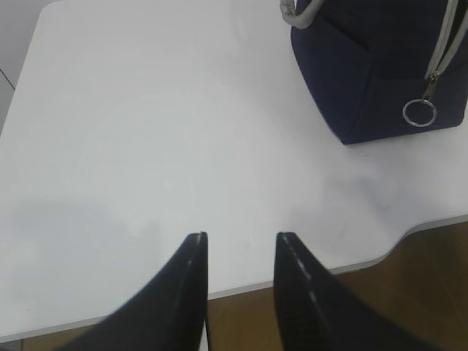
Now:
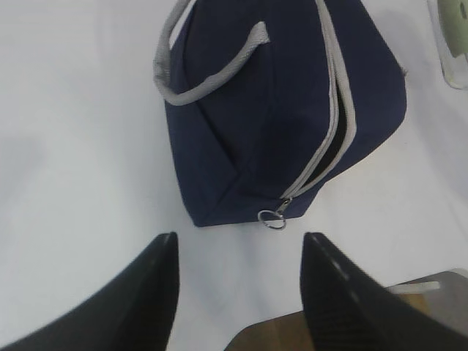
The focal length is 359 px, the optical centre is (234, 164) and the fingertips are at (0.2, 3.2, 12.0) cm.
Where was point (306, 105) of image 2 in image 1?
out of view
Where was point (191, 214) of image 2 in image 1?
[336, 132]
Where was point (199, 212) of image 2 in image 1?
[344, 127]
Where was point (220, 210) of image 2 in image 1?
[365, 113]
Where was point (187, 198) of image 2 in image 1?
[329, 118]
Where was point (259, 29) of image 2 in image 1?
out of view
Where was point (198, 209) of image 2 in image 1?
[343, 124]
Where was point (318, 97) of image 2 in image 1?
out of view
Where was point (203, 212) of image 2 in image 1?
[348, 125]
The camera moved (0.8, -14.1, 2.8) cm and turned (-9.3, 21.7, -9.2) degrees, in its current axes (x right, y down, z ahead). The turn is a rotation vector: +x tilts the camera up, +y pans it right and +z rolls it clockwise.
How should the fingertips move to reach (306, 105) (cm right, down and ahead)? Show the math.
Same point in image 1: out of view, so can't triangulate
Estimated depth ≈ 21.5 cm
Right of the camera = (x - centre x) · depth / focal length = (306 - 234) · 21.5 / 359 = 4.3 cm
Down from the camera = (y - centre y) · depth / focal length = (105 - 164) · 21.5 / 359 = -3.5 cm
From the fingertips = (right, down, depth) - fingertips = (4.3, -3.5, 21.5) - (0.2, 3.2, 12.0) = (4.1, -6.7, 9.5) cm
Would the fingertips close on that exact spot? no
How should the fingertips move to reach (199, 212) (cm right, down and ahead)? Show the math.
Same point in image 1: (344, 127)
Lens distortion: small
Corrected for the turn = (344, 127) rotated by (9.3, -21.7, 9.2) degrees = (215, 76)
Shift in y = 76 - 212 = -136 px
Pixels from centre = 76 - 164 = -88 px
Depth = (focal length · move down - pixels from centre · move ahead) / shift = (359 · (-14.1) - (-88) · 2.8) / (-136) = (-5061.9 - (-246.4)) / (-136) = -4815.5 / (-136) = 35.4 cm
Right of the camera = (x - centre x) · depth / focal length = (199 - 234) · 35.4 / 359 = -3.5 cm
Down from the camera = (y - centre y) · depth / focal length = (212 - 164) · 35.4 / 359 = 4.7 cm
From the fingertips = (right, down, depth) - fingertips = (-3.5, 4.7, 35.4) - (0.2, 3.2, 12.0) = (-3.7, 1.5, 23.4) cm
Would the fingertips close on that exact spot? no
